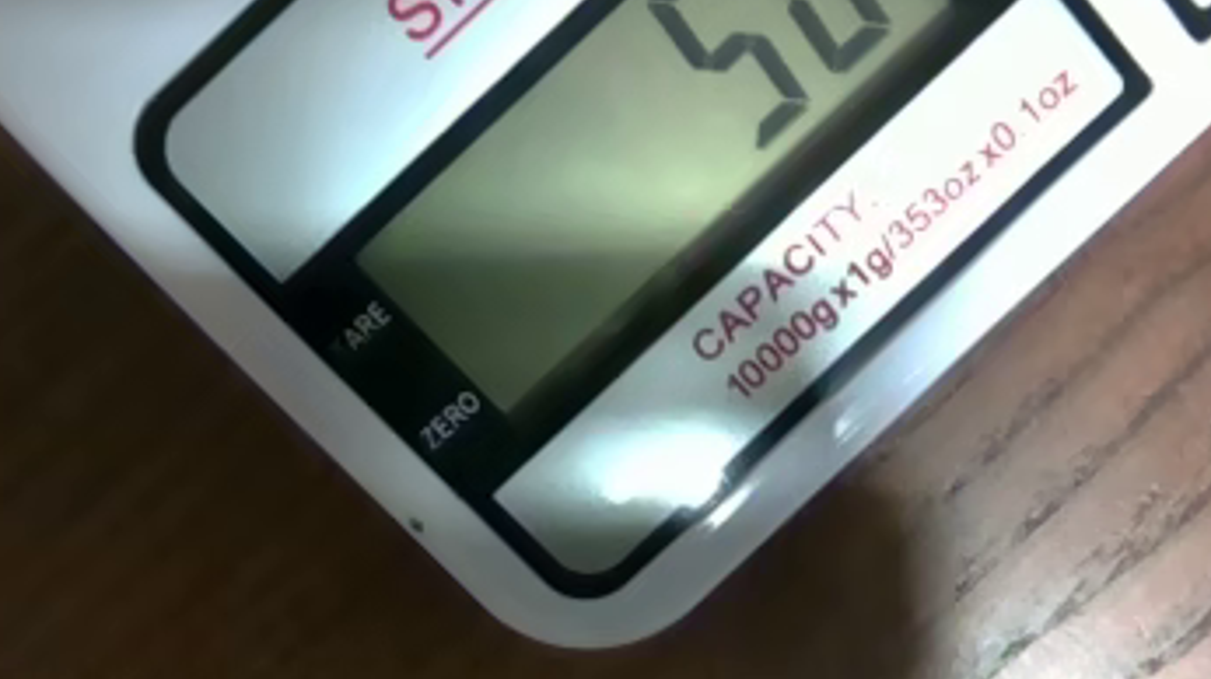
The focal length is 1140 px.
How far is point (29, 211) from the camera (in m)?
0.11
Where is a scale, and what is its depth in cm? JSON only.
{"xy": [600, 89], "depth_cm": 9.4}
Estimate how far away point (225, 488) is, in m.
0.12
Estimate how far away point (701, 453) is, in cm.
9.9
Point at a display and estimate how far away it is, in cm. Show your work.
Position in the image: (551, 232)
Opposite edges: (583, 41), (744, 212)
Apparent size = sqrt((744 - 583)^2 + (212 - 41)^2) = 235 px
True size: about 1.9 cm
Distance from the camera = focal length * true size / apparent size = 1140 * 1.9 / 235 = 9.2 cm
